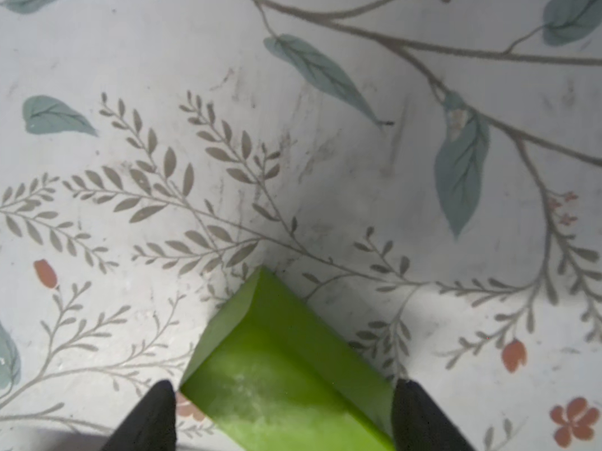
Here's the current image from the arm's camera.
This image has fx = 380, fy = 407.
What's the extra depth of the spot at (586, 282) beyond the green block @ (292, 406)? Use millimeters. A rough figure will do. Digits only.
27
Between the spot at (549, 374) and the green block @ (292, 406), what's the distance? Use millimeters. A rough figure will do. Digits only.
91
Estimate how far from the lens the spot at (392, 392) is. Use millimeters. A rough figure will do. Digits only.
126
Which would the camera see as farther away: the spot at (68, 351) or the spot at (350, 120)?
spot at (68, 351)
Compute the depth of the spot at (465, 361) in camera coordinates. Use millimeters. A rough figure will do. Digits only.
131
